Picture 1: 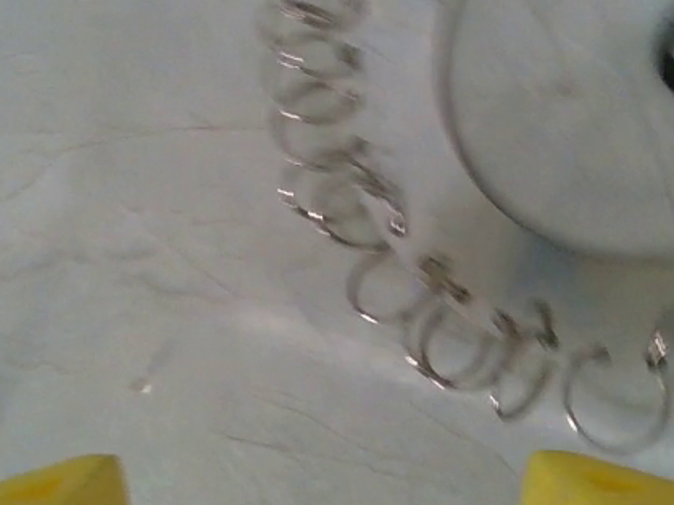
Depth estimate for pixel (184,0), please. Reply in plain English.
Estimated at 17 centimetres.

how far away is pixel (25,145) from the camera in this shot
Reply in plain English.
21 centimetres or so.

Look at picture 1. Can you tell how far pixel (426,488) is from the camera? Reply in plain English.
About 18 centimetres from the camera.

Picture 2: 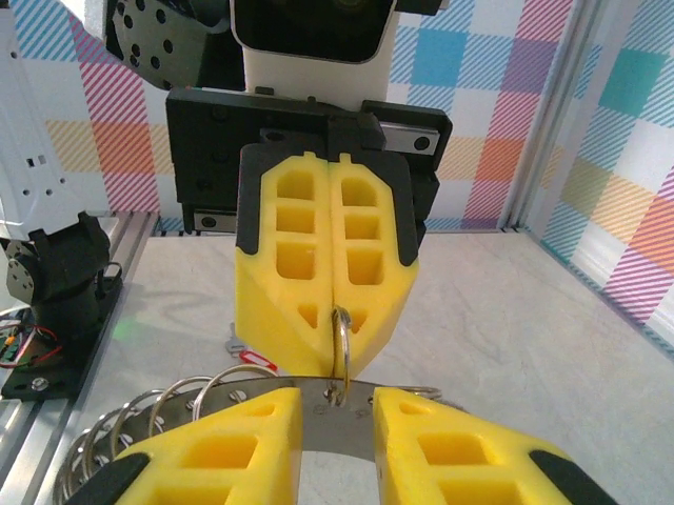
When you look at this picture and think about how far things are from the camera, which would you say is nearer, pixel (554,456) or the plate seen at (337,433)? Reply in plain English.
The nearer one is pixel (554,456).

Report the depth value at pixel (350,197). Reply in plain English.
About 13 centimetres.

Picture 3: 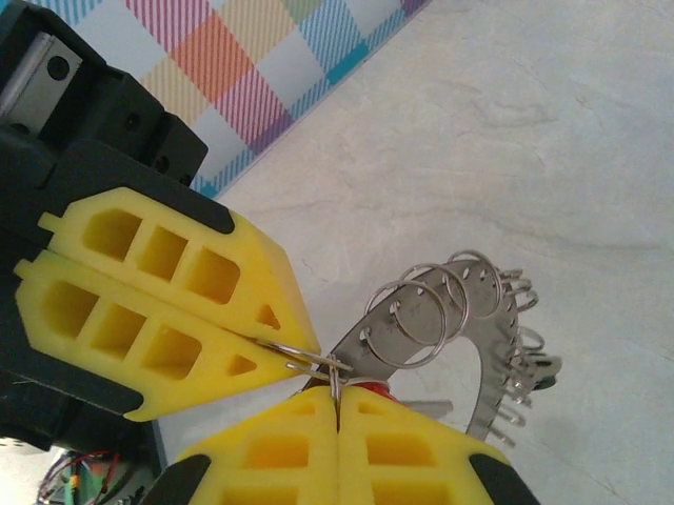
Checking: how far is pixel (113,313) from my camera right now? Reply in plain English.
I'd estimate 9 centimetres.

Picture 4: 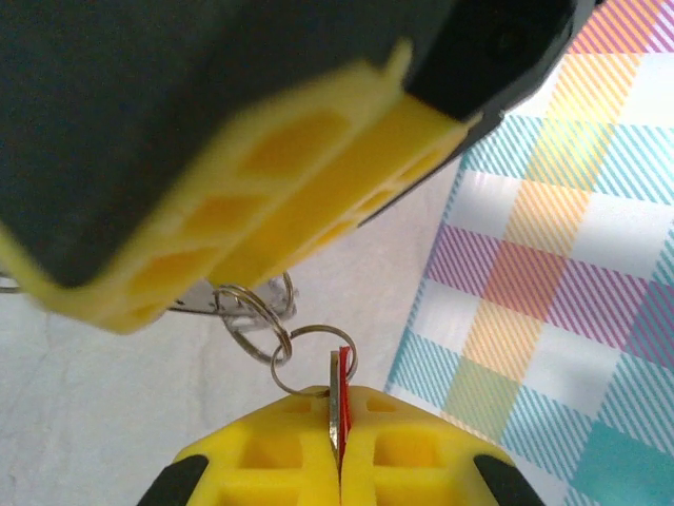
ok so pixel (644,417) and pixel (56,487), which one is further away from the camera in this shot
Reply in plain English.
Pixel (644,417), it's more distant.

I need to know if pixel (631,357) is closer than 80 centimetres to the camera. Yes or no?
yes

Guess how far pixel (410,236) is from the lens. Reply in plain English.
Maybe 55 centimetres.

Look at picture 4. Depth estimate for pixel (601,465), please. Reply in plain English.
It's about 48 centimetres away.

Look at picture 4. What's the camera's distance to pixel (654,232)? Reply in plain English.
That's 48 centimetres.

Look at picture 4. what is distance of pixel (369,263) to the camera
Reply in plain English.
Maybe 50 centimetres.

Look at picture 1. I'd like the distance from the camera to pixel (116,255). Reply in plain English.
Maybe 21 centimetres.

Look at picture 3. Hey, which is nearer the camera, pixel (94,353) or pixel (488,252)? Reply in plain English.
It's pixel (94,353).

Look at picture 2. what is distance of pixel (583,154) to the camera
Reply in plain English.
Estimated at 73 centimetres.

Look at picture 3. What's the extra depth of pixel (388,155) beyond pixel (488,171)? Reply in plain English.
Around 8 centimetres deeper.

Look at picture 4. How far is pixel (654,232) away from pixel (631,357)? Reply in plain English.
About 15 centimetres apart.

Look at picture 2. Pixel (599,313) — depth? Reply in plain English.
Somewhere near 62 centimetres.

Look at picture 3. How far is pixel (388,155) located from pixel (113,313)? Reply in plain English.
It comes to 40 centimetres.

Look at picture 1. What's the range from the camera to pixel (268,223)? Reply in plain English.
18 centimetres or so.

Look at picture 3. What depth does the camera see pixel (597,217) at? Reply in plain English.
30 centimetres, roughly.

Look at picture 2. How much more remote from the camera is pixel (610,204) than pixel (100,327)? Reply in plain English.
Estimated 19 centimetres.

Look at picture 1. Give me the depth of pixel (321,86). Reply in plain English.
Depth: 16 centimetres.

